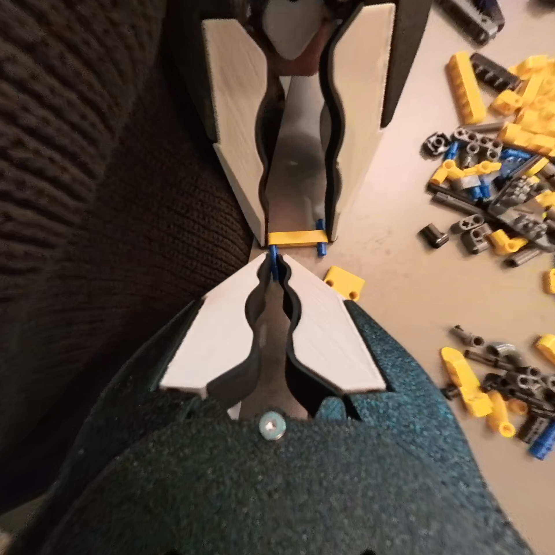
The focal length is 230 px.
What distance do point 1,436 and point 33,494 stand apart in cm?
7.8

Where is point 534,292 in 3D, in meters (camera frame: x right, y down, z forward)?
(0.162, 0.010, 0.147)

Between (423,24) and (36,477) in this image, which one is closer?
(423,24)

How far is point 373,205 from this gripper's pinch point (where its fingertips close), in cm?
7.4

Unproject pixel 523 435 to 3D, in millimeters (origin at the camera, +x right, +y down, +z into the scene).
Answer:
(140, 90, 132)

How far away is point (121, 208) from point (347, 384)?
0.10 meters

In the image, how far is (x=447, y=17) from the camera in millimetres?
178

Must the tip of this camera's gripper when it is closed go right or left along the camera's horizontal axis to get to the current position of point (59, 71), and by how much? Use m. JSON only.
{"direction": "left", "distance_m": 0.048}

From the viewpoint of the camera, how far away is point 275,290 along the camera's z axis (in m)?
0.15

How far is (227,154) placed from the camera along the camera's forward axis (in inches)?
4.43

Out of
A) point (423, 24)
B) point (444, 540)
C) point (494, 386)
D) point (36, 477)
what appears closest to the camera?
point (444, 540)

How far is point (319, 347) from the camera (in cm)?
7.5

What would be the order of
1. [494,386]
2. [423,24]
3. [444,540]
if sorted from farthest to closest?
[494,386]
[423,24]
[444,540]

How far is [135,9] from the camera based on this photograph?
0.06 meters

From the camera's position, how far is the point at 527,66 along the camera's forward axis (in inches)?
6.34

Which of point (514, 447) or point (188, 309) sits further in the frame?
point (514, 447)

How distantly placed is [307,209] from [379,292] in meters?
0.07

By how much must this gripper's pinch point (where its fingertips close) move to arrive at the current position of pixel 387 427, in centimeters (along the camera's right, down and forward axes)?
(2.6, 5.0, -9.7)

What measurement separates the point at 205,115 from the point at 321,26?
2.91 inches

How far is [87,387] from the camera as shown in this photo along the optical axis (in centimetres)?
10.7

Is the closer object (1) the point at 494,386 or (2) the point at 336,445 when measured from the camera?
(2) the point at 336,445

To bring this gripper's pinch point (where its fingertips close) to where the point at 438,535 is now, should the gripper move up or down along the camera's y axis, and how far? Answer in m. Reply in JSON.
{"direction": "down", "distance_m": 0.057}

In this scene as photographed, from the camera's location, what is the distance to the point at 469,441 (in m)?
0.14

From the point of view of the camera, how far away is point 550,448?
0.423ft

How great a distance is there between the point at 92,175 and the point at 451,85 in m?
0.23

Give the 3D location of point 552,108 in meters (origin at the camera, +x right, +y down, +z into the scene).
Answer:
(0.184, -0.113, 0.156)

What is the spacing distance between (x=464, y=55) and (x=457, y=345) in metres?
0.20
